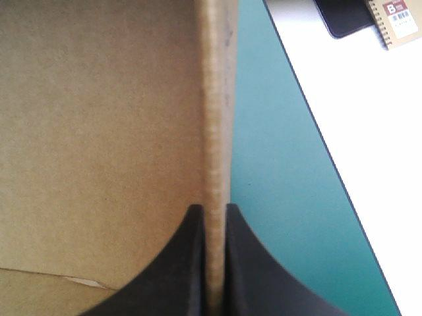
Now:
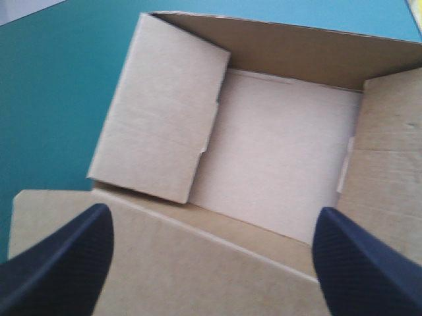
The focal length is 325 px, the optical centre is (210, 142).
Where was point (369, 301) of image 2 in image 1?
on the gripper
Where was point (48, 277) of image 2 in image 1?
on the gripper
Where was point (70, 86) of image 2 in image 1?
out of view
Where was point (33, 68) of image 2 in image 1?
out of view
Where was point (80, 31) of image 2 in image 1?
out of view
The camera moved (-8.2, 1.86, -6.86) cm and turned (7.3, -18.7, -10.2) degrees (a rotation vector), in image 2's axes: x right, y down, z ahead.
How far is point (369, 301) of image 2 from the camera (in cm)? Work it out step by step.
In image 1: it moves with the camera, so can't triangulate
Estimated depth: about 8.4 cm
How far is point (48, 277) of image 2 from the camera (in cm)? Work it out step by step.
In image 1: it moves with the camera, so can't triangulate
Estimated depth: about 7.7 cm
